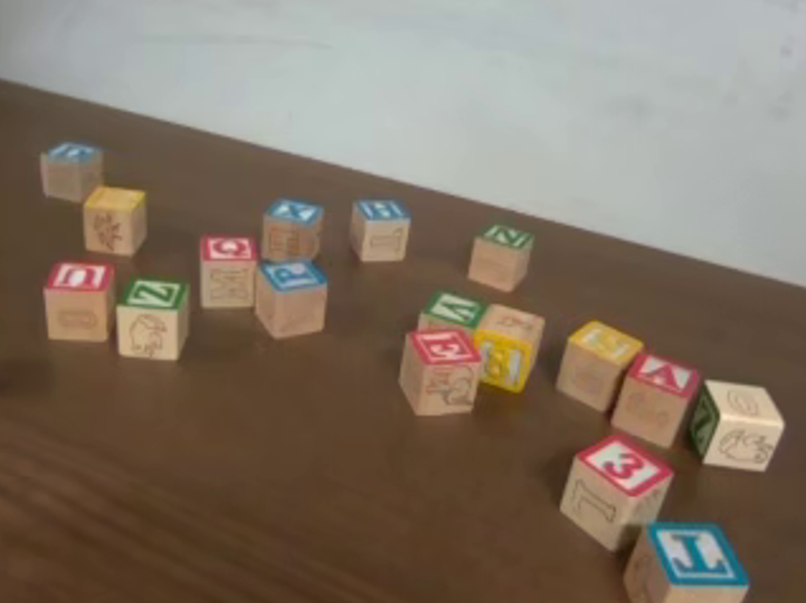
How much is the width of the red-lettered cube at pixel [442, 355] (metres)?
0.039 m

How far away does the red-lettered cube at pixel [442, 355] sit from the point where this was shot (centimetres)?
39.5 cm

